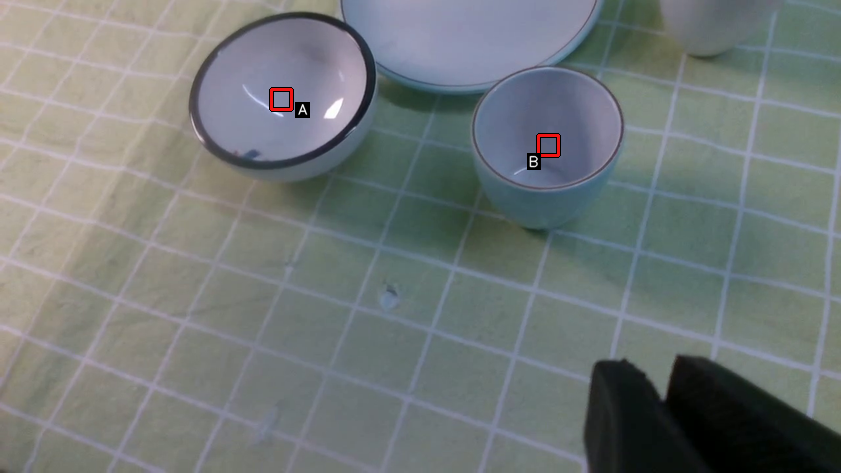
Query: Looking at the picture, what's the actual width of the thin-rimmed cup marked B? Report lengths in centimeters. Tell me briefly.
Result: Maybe 7.3cm.
